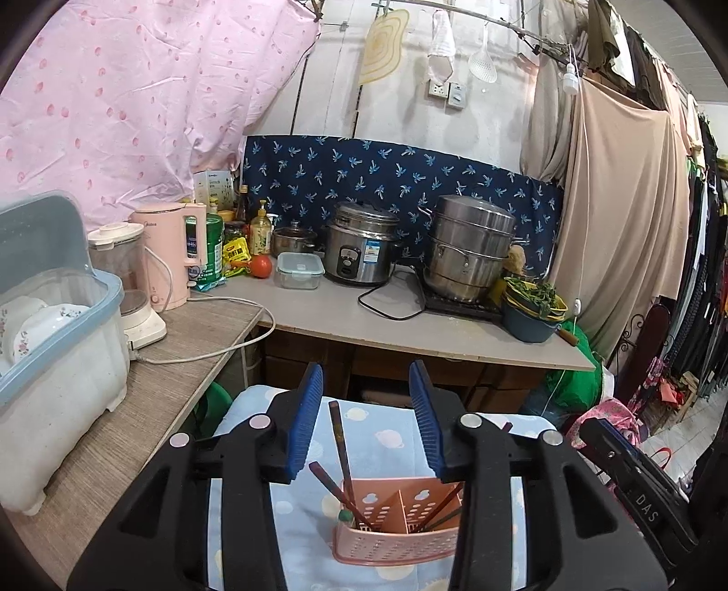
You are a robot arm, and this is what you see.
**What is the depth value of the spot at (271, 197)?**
The camera is 45.1 inches from the spot at (271, 197).

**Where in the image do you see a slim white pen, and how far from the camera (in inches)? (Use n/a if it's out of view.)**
n/a

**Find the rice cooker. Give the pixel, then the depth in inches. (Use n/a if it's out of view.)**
(361, 247), 35.2 inches

